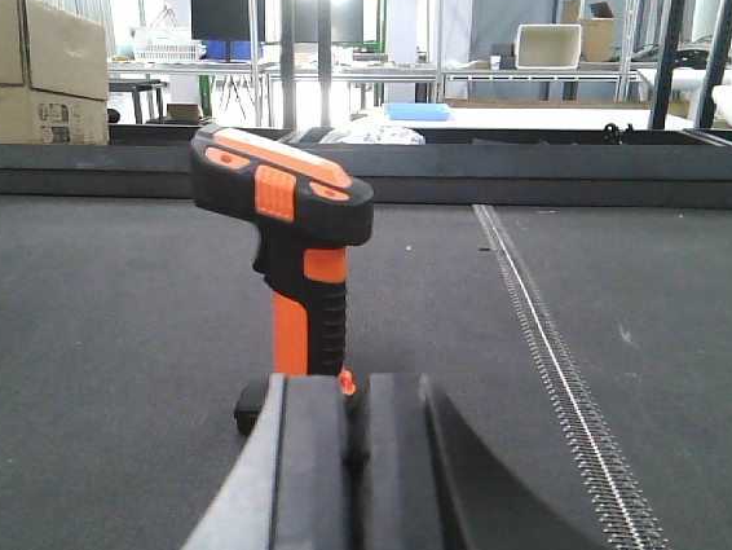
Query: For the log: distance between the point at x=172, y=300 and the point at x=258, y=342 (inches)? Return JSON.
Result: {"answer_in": 5.0}
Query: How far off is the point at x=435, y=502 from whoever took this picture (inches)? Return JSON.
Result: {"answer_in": 3.3}
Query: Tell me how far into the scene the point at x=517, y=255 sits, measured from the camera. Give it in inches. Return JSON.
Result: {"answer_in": 28.8}
